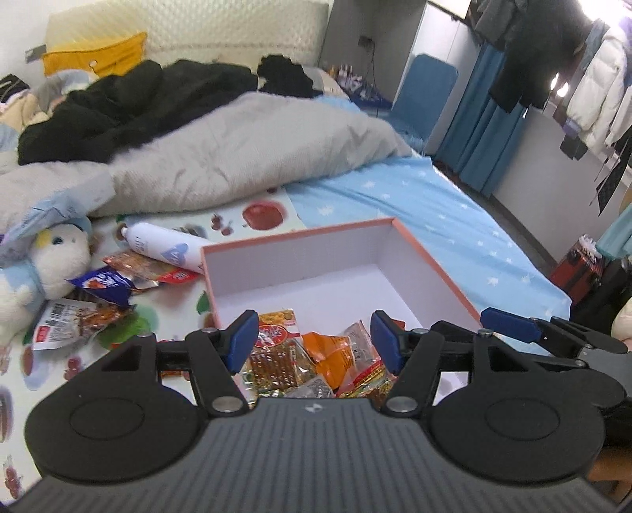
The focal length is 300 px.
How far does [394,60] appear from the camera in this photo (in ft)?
5.476

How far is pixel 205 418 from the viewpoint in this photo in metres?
0.055

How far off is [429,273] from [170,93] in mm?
789

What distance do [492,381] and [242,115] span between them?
0.821 m

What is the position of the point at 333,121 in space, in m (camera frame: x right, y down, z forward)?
(0.050, -0.353, 0.771)

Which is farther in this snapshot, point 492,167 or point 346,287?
point 492,167

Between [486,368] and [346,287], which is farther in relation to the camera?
[346,287]

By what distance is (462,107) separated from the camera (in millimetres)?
2023

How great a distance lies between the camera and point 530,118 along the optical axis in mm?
1628

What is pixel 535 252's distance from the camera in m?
1.830

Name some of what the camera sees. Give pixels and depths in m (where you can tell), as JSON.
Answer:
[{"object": "white bottle", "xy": [164, 247], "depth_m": 0.449}, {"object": "plush toy", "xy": [36, 272]}, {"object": "pink box", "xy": [316, 237], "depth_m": 0.462}]

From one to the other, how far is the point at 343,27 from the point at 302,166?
1.685 m

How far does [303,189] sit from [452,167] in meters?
2.071

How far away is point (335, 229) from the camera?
0.472 meters

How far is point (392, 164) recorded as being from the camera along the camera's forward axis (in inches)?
35.86

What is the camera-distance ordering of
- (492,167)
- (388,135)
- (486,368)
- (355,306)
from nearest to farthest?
(486,368) < (355,306) < (388,135) < (492,167)

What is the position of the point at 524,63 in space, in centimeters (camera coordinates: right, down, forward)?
(95.4, -84.1, 88.3)

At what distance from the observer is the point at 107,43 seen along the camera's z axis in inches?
39.64
